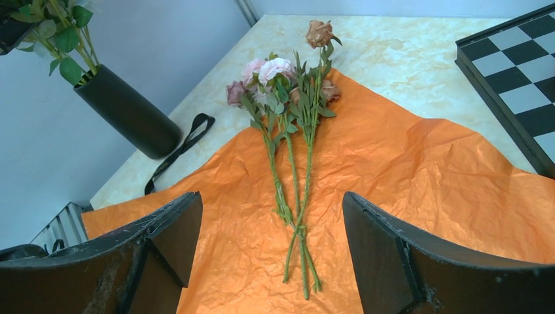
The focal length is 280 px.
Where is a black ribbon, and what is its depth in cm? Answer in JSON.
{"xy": [203, 118], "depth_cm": 64.2}
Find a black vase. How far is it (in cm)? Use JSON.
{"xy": [125, 109], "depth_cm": 55.3}
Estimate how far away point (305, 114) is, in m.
0.484
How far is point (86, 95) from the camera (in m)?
0.512
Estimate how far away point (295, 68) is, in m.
0.545
